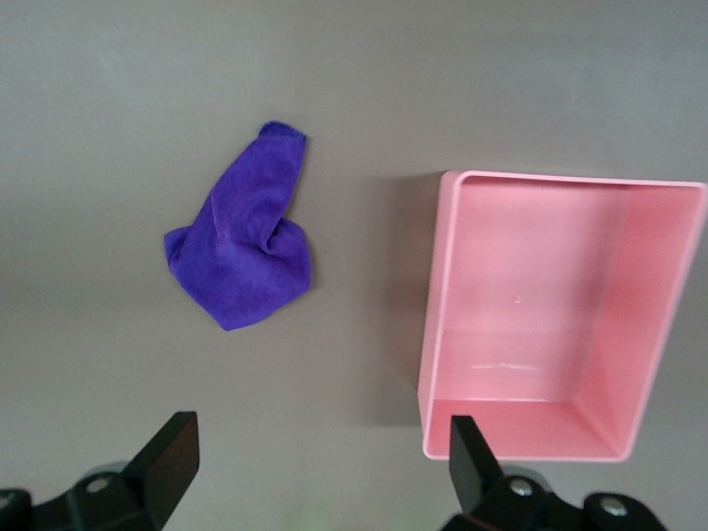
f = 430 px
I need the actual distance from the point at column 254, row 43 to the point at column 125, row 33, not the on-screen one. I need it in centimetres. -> Approximately 12.9 centimetres.
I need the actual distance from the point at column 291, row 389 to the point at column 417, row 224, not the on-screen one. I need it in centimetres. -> Approximately 27.4 centimetres.
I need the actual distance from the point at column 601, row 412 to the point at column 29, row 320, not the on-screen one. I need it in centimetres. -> Approximately 72.2 centimetres.
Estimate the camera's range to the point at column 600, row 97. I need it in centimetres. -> It's about 46.0 centimetres away.
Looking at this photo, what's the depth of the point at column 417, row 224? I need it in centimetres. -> The point at column 417, row 224 sits about 49.9 centimetres away.
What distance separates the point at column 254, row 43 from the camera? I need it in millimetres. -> That's 432 millimetres.
